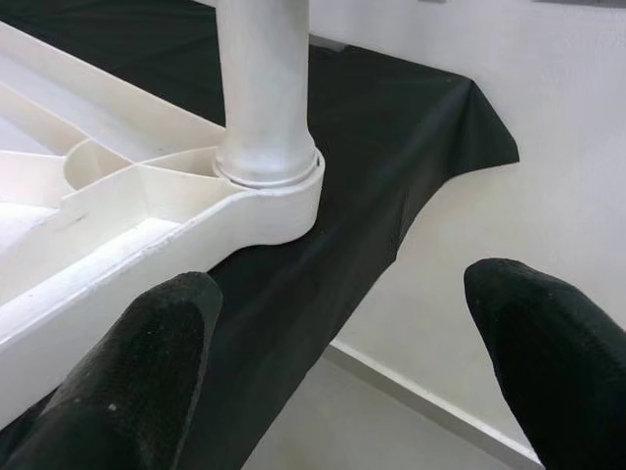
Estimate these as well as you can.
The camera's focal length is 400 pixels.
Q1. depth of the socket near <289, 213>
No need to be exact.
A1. 22 cm

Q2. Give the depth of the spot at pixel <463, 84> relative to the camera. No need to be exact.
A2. 43 cm

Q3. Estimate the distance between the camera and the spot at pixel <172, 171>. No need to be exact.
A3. 21 cm

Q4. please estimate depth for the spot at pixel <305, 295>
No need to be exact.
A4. 23 cm

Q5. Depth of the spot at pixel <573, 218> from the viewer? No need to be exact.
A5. 46 cm

